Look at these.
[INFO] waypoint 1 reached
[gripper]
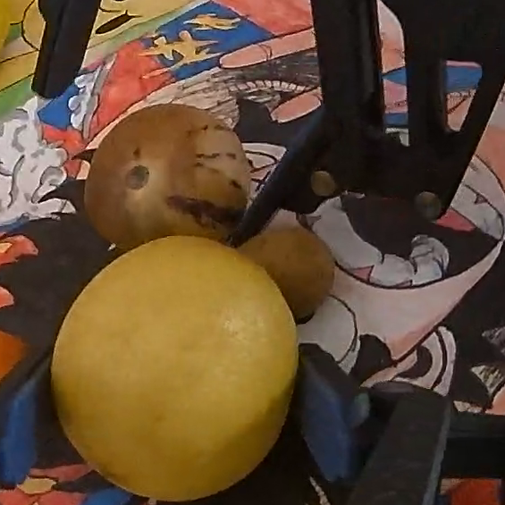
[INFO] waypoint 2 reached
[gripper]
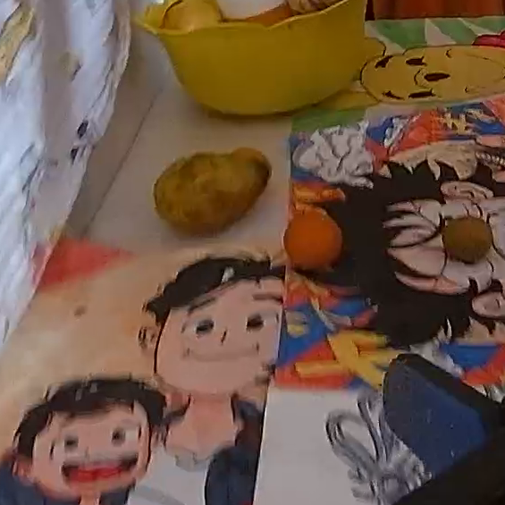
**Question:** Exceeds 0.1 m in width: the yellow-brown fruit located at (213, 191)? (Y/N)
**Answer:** N

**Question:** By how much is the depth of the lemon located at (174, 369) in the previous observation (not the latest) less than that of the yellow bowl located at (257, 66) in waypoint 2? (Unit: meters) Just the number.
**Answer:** 0.392

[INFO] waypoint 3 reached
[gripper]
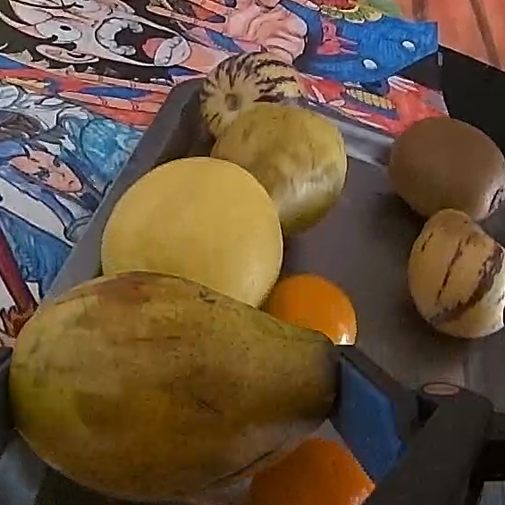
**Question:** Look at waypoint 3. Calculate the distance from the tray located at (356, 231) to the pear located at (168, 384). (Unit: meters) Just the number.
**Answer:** 0.197

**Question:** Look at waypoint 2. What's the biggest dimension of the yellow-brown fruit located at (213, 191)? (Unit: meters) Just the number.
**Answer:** 0.073

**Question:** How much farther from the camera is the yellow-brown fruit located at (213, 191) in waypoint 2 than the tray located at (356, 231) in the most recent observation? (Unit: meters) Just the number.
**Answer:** 0.115

